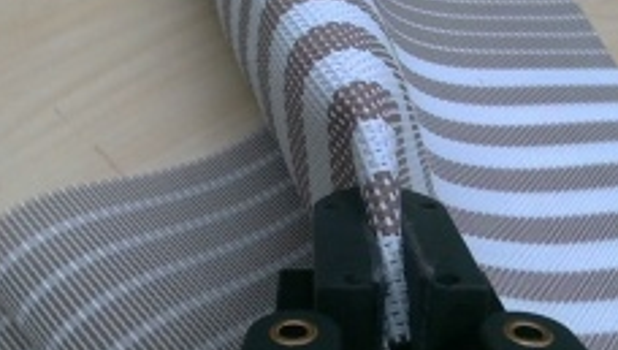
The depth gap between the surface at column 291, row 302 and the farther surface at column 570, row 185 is 141 mm.
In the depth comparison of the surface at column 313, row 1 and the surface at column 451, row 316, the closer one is the surface at column 451, row 316.
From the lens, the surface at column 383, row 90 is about 139 mm away.
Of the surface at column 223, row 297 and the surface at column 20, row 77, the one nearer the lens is the surface at column 223, row 297.
